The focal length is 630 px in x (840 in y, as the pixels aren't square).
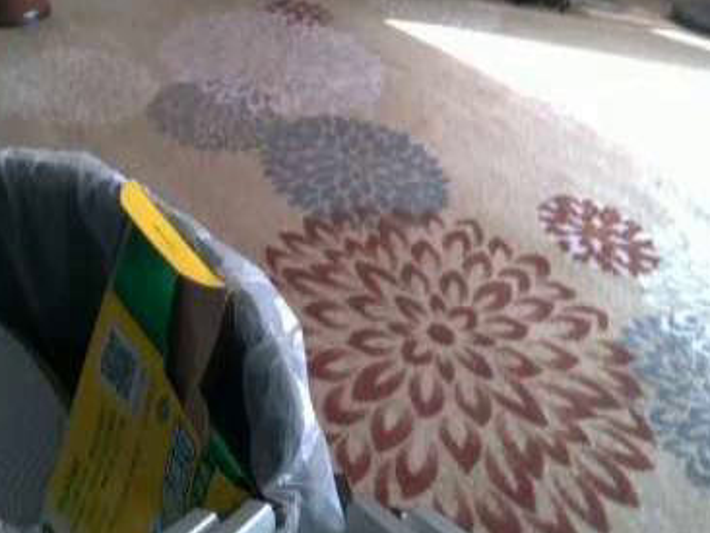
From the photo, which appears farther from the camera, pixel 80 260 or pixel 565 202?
pixel 565 202

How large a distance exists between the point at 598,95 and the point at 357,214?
924mm

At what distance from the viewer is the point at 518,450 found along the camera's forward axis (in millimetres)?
802

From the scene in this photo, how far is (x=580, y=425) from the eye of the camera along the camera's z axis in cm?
85.8

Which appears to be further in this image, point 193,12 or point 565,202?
point 193,12

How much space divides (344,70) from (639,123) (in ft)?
2.378

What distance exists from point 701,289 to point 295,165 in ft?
2.334

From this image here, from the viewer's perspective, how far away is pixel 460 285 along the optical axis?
1025mm

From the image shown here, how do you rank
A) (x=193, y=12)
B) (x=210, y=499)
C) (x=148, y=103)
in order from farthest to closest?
(x=193, y=12) > (x=148, y=103) > (x=210, y=499)

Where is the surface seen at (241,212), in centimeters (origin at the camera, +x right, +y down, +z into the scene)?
(-19.5, -6.9, 106.0)

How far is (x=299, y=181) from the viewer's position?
1166 mm

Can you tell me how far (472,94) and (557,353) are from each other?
774mm

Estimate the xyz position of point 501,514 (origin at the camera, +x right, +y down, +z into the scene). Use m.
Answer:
(0.159, 0.208, 0.729)

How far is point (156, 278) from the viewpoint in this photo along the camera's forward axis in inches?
6.91

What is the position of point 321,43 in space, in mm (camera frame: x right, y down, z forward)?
(-97, -446, 1702)

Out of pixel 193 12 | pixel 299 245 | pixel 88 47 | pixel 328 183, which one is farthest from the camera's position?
pixel 193 12

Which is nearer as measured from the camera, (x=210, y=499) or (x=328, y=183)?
(x=210, y=499)

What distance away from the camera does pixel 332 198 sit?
1.142 meters

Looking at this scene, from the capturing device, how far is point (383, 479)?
726 mm

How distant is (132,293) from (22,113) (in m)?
1.171

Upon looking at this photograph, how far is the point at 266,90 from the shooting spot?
4.714 feet

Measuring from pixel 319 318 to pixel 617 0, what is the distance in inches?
82.08

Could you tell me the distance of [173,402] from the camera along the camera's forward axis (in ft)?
0.577
